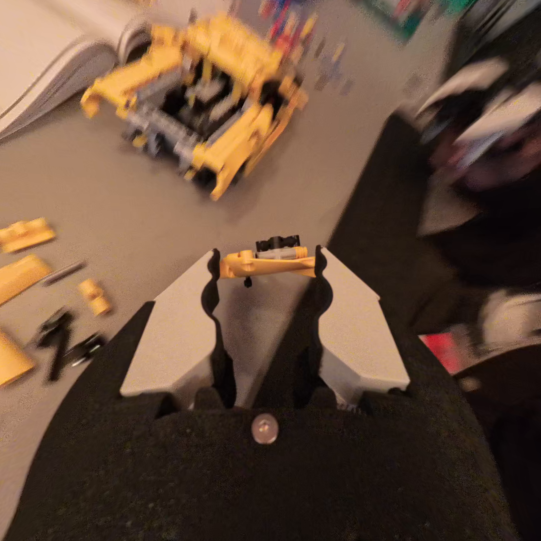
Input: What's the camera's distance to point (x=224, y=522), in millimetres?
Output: Approximately 38 millimetres.
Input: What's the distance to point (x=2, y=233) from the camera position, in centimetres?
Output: About 14.2 centimetres.
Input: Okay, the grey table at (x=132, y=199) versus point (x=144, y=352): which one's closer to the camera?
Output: Point (x=144, y=352) is closer.
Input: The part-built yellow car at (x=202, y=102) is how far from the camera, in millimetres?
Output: That's 196 millimetres.
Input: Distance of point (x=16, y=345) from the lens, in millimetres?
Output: Roughly 131 millimetres from the viewpoint.
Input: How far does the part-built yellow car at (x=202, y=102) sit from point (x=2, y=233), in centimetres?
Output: Somewhere around 17.2 centimetres.
